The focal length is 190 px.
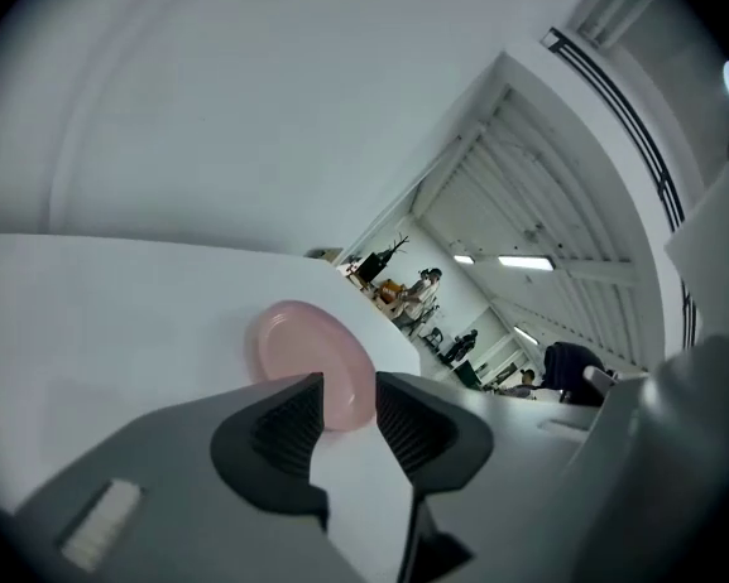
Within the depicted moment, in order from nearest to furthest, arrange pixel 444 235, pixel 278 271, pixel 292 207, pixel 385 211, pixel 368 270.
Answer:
pixel 278 271
pixel 292 207
pixel 385 211
pixel 368 270
pixel 444 235

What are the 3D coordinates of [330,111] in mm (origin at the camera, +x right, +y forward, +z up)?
(-79, 354, 444)

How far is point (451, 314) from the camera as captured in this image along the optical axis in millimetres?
4723

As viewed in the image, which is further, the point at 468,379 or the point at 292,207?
the point at 468,379

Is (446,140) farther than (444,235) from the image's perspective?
No

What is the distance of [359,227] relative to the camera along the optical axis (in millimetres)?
1552

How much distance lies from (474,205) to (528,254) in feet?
3.740

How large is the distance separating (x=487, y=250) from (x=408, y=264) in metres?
1.784

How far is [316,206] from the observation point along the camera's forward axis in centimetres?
71.6

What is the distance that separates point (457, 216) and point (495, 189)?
4.674 feet

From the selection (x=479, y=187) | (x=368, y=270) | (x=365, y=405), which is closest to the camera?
(x=365, y=405)

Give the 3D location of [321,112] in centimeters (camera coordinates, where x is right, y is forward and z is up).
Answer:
(-9.7, 34.1, 42.6)

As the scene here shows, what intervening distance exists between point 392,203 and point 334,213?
40.34 inches

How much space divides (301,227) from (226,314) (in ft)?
1.973

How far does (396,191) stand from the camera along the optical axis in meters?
1.501

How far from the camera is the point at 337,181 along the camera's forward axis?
0.676 metres

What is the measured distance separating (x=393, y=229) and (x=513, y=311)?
373.7 cm

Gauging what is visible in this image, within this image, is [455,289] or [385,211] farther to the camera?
[455,289]

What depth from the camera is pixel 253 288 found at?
1.147ft

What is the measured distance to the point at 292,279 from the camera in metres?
0.499

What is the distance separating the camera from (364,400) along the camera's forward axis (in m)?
0.316

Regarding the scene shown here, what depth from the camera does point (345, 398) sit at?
1.017ft

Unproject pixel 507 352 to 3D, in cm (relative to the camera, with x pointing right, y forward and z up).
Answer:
(413.9, 475.7, -180.5)
